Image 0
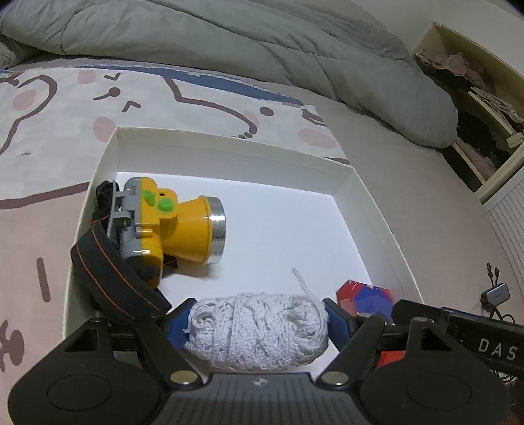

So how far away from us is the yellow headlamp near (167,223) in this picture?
147 millimetres
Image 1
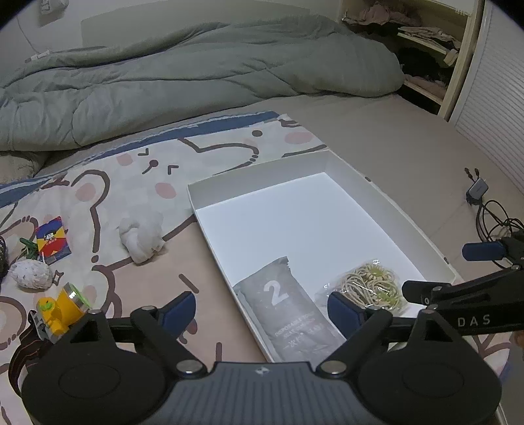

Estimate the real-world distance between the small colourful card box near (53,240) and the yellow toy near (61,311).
162 millimetres
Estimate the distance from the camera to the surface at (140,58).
575 millimetres
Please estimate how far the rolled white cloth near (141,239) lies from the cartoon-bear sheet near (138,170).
193 millimetres
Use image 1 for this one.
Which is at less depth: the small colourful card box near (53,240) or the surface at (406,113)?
The small colourful card box near (53,240)
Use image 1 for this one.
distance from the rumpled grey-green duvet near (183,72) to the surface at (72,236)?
542 millimetres
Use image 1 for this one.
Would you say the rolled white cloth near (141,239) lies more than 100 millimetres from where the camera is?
Yes
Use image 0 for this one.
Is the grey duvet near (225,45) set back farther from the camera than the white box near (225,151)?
Yes
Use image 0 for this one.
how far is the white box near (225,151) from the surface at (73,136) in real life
180 millimetres
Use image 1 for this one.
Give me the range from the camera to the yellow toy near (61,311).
209 millimetres
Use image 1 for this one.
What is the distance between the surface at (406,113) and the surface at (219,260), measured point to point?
1009 millimetres
